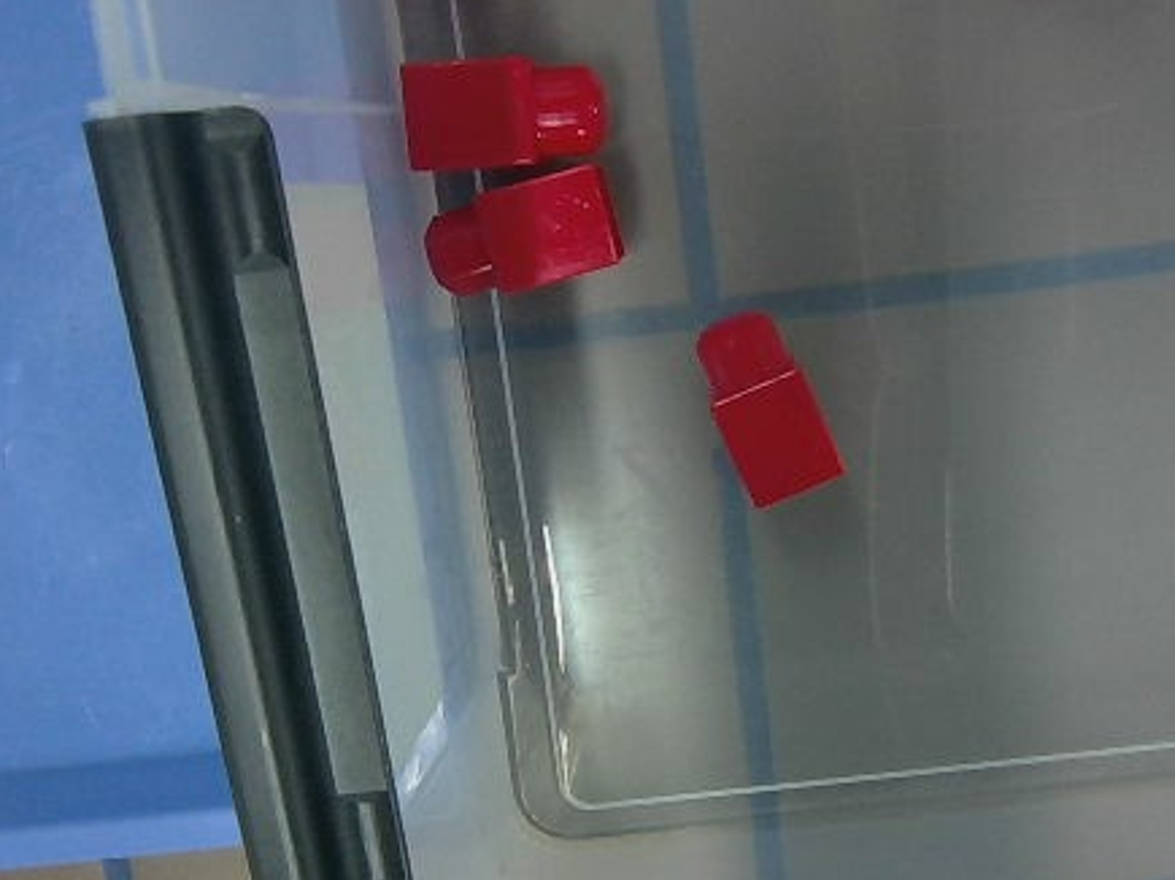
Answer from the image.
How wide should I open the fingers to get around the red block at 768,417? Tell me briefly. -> About 3.0 centimeters, judging by the image.
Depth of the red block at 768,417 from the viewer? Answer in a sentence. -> Its depth is about 38.7 centimeters.
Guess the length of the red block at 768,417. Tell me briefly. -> Probably 6.0 centimeters.
